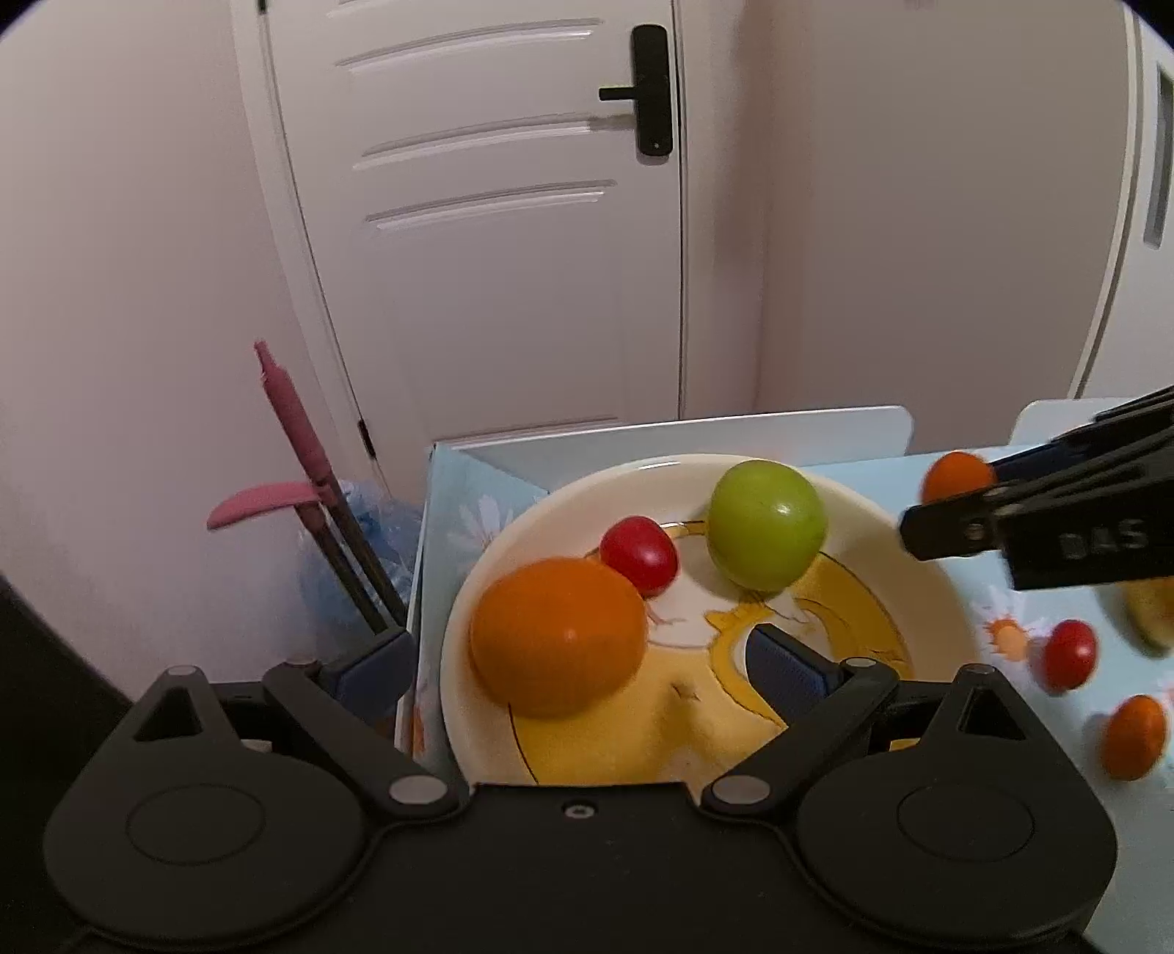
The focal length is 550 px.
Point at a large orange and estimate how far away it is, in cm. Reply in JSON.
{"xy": [558, 634], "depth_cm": 16.5}
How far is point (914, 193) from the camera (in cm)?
52.3
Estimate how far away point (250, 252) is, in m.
0.797
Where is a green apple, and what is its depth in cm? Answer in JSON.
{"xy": [767, 522], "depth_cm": 19.9}
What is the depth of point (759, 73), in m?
0.763
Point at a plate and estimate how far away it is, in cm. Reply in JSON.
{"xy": [931, 587], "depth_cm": 18.9}
